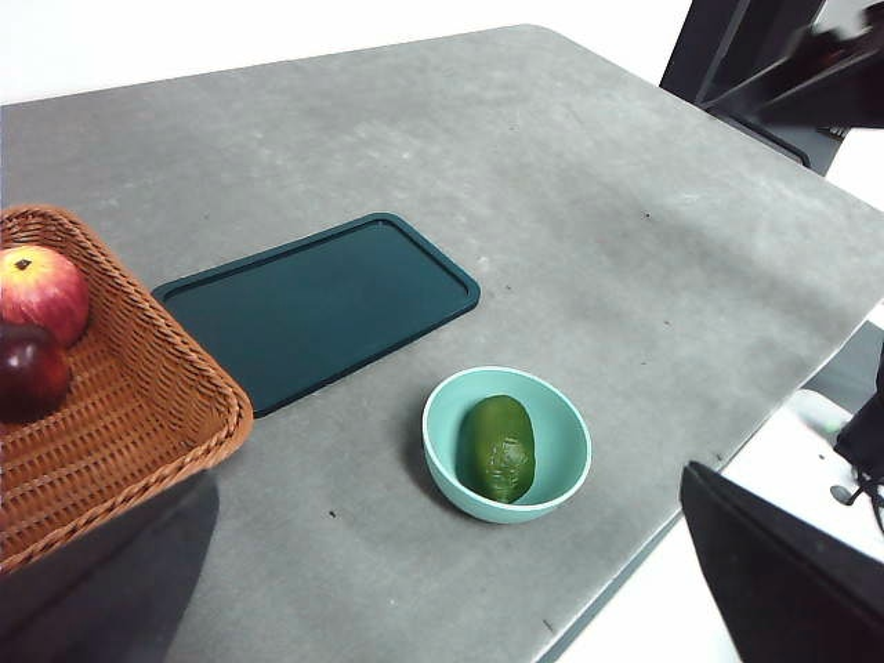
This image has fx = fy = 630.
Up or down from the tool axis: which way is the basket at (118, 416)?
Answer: Down.
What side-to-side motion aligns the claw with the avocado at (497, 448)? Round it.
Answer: Right: 3 cm.
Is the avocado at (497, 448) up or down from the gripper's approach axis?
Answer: Down.
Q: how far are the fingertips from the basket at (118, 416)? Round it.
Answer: 40 cm.
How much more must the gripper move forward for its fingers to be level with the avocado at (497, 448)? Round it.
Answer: 28 cm.
